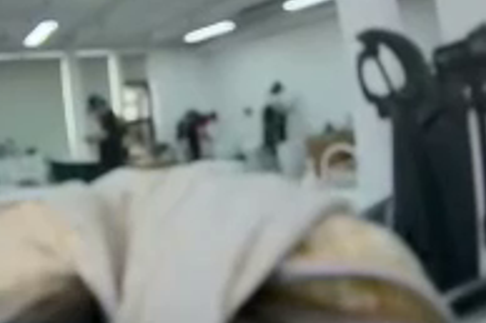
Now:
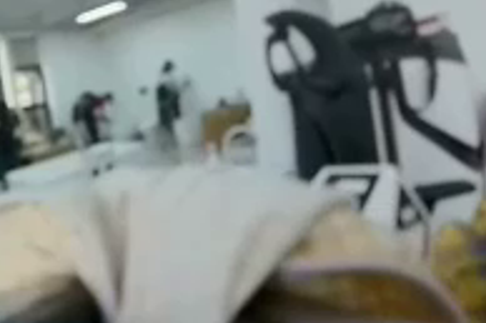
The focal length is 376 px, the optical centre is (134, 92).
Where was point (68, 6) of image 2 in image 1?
[178, 25]
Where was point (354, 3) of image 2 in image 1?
[458, 25]
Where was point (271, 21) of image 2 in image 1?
[362, 38]
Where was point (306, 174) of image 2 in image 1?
[402, 195]
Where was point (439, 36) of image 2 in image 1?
out of view
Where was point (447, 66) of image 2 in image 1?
out of view
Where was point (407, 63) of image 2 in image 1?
out of view
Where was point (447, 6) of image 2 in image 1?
out of view
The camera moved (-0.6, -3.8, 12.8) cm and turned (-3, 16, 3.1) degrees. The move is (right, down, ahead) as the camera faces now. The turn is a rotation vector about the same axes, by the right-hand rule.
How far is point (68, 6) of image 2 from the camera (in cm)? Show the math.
In image 1: (178, 25)
Lens distortion: small
Without the rotation = (178, 25) rotated by (3, -16, -3.1) degrees = (68, 4)
Parallax in y = 4 - 6 = -2 px, too small to triangulate
Estimated depth ≈ 493.9 cm
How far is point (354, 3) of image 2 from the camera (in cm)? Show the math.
In image 1: (458, 25)
Lens distortion: too large to triangulate
Estimated depth ≈ 226.2 cm
